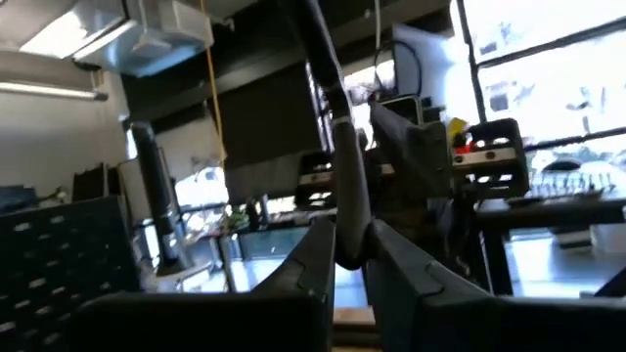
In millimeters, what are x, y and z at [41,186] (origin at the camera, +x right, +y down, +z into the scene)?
(-2473, 63, 2824)

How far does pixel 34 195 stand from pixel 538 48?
14.071ft

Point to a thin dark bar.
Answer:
(336,147)

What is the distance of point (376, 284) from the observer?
3.58 inches

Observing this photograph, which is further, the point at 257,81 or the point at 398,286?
the point at 257,81

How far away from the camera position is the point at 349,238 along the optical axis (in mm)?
103

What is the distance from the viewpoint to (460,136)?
0.219m

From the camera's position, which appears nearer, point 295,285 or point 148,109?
point 295,285

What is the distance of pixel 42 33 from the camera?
2.456 m

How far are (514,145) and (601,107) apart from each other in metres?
2.817

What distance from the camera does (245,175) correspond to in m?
3.360

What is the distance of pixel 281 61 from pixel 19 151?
8.129 ft

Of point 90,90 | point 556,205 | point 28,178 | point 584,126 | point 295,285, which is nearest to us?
point 295,285

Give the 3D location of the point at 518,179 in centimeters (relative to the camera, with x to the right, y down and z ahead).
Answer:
(13.3, 0.0, 20.6)

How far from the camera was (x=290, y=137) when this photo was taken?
319.9 centimetres

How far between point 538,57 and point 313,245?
115.56 inches

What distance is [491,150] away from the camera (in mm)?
216

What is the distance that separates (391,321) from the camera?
0.077 meters
